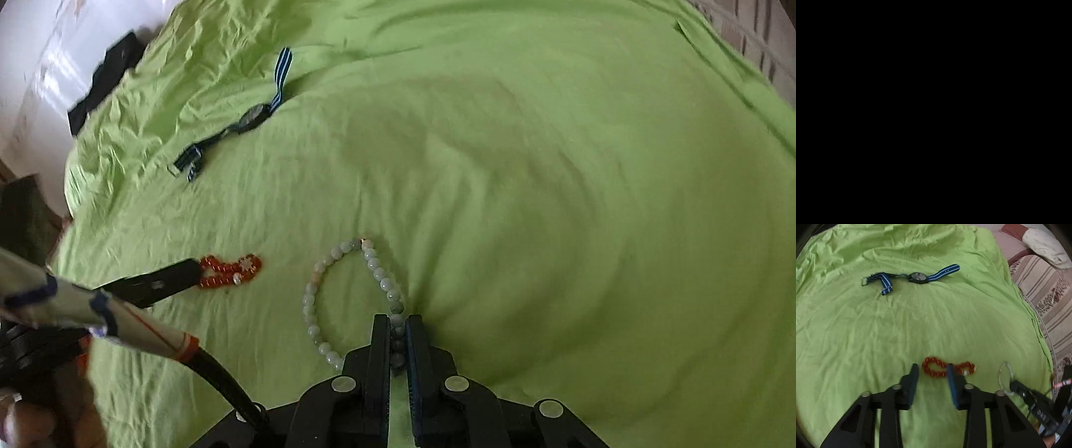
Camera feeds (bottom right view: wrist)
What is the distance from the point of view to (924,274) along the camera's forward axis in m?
0.23

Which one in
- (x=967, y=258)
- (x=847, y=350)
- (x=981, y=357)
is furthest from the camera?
(x=967, y=258)

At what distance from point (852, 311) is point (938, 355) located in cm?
14.9

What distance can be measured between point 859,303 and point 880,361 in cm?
10.6

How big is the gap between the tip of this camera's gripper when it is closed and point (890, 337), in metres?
0.07

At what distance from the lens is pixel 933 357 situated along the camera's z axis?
0.14 metres

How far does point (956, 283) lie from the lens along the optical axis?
23.8 centimetres

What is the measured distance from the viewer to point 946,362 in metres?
0.14

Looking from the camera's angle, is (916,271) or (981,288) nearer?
(916,271)

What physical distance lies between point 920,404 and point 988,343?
0.15 metres

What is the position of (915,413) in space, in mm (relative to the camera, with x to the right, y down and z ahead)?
(-21, 85, 100)

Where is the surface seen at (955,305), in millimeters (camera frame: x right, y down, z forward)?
(44, -68, 199)

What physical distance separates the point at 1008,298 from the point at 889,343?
351 mm

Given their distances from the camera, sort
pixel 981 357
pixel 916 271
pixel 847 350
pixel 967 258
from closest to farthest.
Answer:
pixel 847 350
pixel 981 357
pixel 916 271
pixel 967 258

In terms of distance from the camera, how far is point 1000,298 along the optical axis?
0.25 metres

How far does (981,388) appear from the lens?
0.14m

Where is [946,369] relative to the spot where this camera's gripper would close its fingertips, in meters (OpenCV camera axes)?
(0.018, 0.006, 0.007)

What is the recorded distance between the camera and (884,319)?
0.14 m

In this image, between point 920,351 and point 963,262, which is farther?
point 963,262

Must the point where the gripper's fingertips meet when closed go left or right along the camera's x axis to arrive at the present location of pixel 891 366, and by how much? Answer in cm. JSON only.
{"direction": "left", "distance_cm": 4.9}

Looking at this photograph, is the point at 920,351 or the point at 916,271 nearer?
the point at 920,351

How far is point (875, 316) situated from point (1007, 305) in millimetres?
334

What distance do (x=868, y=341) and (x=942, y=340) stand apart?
10.5cm

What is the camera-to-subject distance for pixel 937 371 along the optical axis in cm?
13.2

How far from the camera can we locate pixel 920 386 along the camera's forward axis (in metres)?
0.12

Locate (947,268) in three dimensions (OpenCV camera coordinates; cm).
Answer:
(3.3, -16.4, 20.3)

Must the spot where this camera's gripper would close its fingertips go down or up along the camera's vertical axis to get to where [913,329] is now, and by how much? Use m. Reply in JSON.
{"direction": "up", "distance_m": 0.050}
